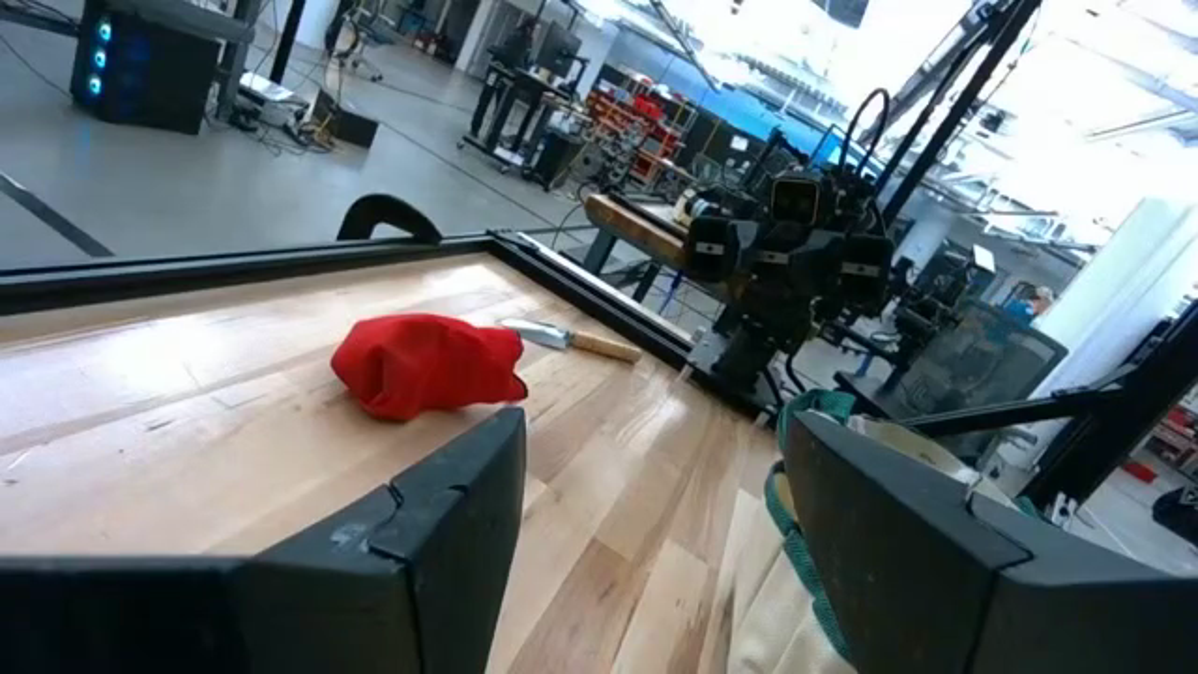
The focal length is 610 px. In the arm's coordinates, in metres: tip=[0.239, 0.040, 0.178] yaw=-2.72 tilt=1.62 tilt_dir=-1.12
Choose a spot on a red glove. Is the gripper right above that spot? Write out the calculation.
Red glove: pixel (418, 362)
Spot straight below the gripper: below the picture
Error right in the picture: about -0.078 m
Error up in the picture: about 0.263 m
Picture right, in the arm's axes = (cos(yaw), sin(yaw)) = (cos(-2.72), sin(-2.72)) = (-0.912, -0.409)
Picture up, in the arm's axes = (-sin(yaw), cos(yaw)) = (0.409, -0.912)
Move = error right * picture right + error up * picture up = -0.078 * (-0.912, -0.409) + 0.263 * (0.409, -0.912) = (0.179, -0.208) m
Target = tip + move = (0.239, 0.040) + (0.179, -0.208) = (0.418, -0.168) m
Length of the move = sqrt(0.179^2 + (-0.208)^2) = 0.274 m
Lined up (within 0.02 m)? 0.274 >= 0.02, so no
